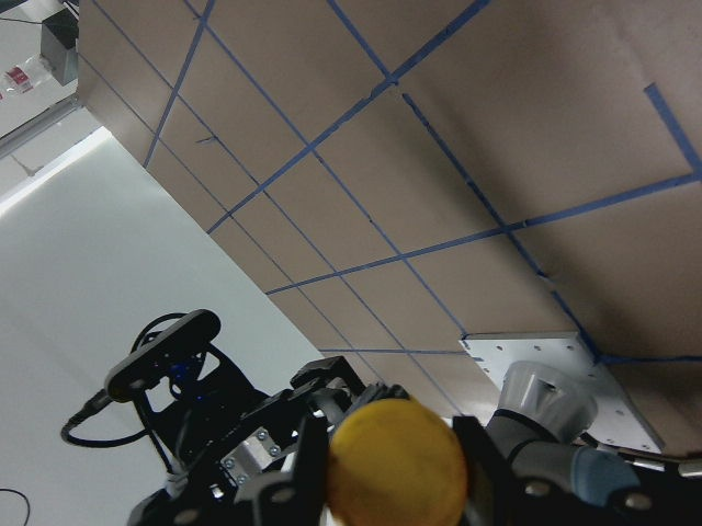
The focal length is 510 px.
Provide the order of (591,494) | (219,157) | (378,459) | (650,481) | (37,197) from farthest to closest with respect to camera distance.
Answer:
1. (37,197)
2. (219,157)
3. (650,481)
4. (591,494)
5. (378,459)

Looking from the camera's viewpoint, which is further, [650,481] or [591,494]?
[650,481]

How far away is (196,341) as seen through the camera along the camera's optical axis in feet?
1.20

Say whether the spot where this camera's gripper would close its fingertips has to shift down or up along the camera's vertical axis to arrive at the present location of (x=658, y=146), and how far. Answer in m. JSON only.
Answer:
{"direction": "up", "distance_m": 0.165}

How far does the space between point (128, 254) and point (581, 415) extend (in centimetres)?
207.1

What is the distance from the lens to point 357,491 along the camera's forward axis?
131 millimetres

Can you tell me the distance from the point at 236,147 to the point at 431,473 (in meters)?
0.92

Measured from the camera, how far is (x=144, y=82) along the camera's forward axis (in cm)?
103.8

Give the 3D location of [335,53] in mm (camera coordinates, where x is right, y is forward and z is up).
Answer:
(-23, 641, 264)

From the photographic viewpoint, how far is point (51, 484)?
2.08 metres

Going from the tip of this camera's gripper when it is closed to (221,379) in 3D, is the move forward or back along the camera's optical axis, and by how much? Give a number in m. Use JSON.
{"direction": "forward", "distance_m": 0.191}

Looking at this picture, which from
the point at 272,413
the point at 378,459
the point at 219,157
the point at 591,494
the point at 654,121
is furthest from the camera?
the point at 219,157

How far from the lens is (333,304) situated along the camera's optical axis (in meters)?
1.22

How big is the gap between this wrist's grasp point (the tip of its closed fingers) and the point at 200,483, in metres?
0.17

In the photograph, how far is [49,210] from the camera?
7.307ft

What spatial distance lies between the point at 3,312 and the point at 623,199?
236.2 centimetres

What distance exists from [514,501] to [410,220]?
27.32 inches

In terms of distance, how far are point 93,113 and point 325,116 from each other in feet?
2.95

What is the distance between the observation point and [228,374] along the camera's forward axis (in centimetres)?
35.5

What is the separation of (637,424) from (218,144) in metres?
0.89

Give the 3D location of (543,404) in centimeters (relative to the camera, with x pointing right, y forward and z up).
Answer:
(29.3, 78.6, -21.9)

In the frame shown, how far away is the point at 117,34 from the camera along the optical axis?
964 millimetres

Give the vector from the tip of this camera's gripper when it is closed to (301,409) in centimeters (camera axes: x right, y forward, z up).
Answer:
(-4.3, 14.2, -2.9)

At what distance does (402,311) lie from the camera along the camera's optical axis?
40.33 inches

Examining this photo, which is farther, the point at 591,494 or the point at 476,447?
the point at 591,494

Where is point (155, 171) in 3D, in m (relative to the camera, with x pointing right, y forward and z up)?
(-0.527, 1.357, 0.244)

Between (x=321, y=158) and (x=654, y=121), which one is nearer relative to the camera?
(x=654, y=121)
